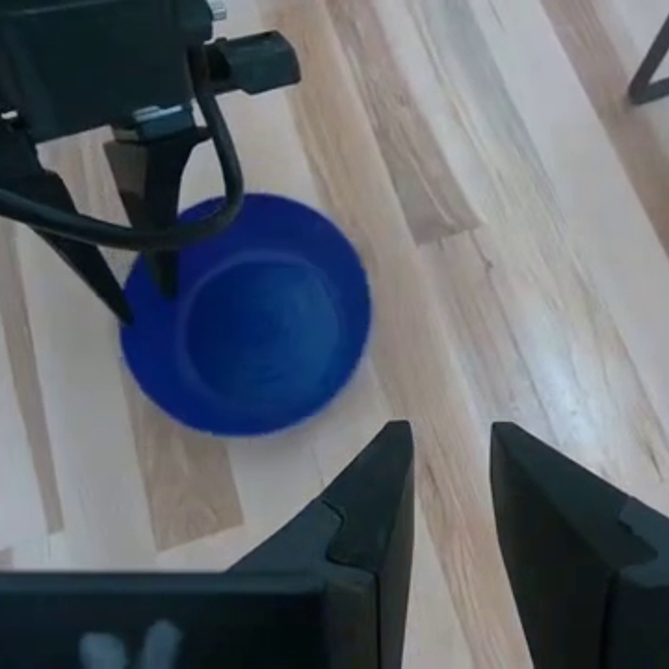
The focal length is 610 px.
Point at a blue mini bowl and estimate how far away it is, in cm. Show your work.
Pixel: (244, 350)
Edge pixels: (139, 385), (359, 260)
Size in the image = sqrt((359 - 139)^2 + (385 - 260)^2) = 253 px
Actual size: about 13.1 cm
Depth = focal length * actual size / size in the image = 610 * 13.1 / 253 = 31.6 cm
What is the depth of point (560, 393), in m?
0.32
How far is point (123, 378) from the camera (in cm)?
32.6
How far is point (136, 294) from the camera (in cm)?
30.8
